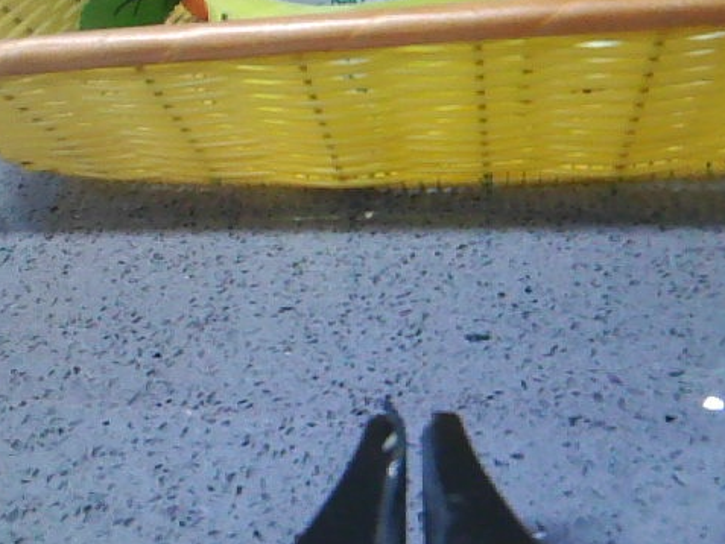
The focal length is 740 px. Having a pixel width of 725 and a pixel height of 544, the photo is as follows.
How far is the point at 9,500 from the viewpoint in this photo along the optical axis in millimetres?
174

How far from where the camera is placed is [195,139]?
9.12 inches

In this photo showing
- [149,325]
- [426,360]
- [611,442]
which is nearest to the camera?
[611,442]

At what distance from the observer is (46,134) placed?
0.789 ft

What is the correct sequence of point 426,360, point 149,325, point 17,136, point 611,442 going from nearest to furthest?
1. point 611,442
2. point 426,360
3. point 149,325
4. point 17,136

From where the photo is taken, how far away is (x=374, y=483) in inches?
3.56

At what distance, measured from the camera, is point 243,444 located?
0.177 metres

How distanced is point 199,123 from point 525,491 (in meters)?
0.140

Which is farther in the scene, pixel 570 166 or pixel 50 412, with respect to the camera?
pixel 570 166

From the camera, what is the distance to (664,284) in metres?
0.197

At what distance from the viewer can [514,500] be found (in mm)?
154

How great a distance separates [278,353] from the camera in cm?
19.9

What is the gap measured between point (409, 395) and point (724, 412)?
71mm

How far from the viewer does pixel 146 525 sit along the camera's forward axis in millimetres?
164

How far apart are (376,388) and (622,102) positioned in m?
0.098

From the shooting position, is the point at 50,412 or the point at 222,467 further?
the point at 50,412

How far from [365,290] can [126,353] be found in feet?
0.220

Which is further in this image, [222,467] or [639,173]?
[639,173]

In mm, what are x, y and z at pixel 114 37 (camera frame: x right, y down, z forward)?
(-63, -60, 195)

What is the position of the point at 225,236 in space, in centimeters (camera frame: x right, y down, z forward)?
(-4.4, -1.2, 24.5)

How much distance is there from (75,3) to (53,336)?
0.660 ft

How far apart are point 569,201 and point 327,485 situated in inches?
4.80

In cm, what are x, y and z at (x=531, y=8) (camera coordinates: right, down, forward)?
(3.9, -6.0, 16.8)
